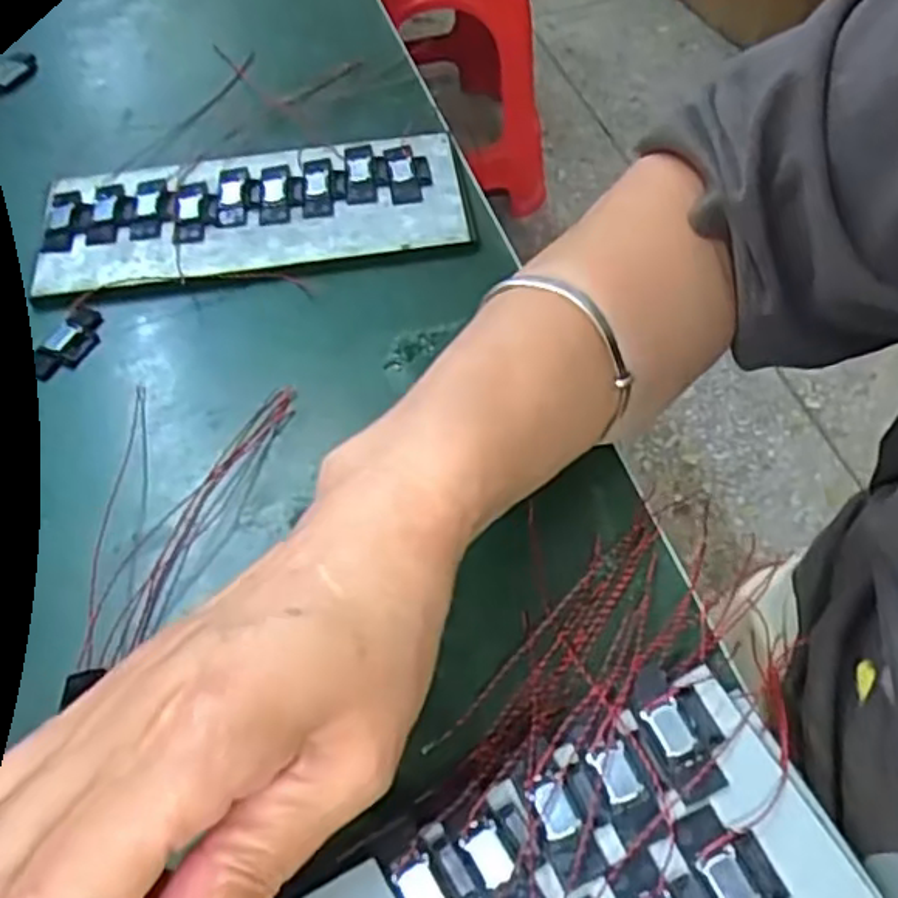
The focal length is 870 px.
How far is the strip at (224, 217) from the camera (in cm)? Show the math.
Edges: (41, 242), (463, 190)
True size ≈ 20.1 cm
Apparent size = √((463 − 41)² + (242 − 190)²) = 425 px
Depth = focal length × true size ÷ apparent size = 870 × 20.1 ÷ 425 = 41.1 cm
